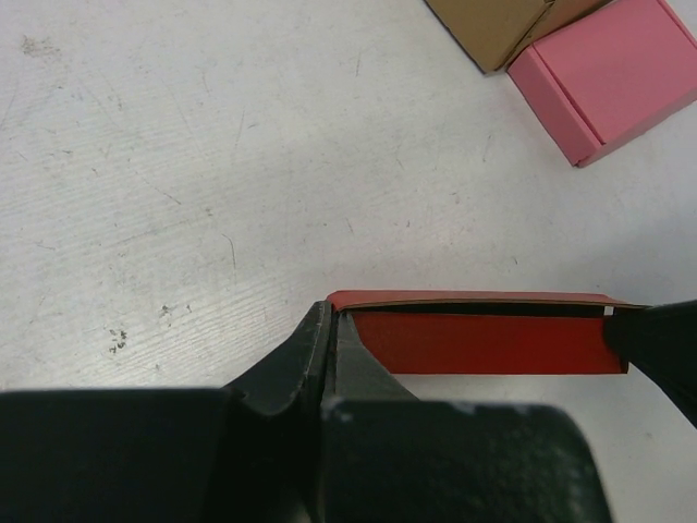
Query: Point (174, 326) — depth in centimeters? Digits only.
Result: 22.2
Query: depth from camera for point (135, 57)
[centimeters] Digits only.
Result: 24.9
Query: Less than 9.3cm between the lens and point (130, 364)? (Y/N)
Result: N.
